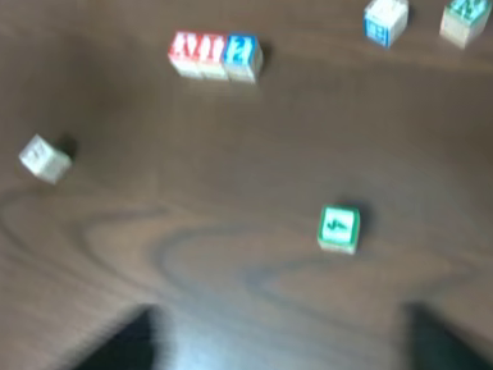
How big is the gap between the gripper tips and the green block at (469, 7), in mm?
Distance from the claw tips to the green block at (469, 7) is estimated at 375 mm.
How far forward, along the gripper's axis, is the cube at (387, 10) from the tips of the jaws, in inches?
The fingertips would draw level with the cube at (387, 10) after a forward move of 14 in.
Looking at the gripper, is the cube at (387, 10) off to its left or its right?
To line up with the cube at (387, 10), the gripper must shift right.
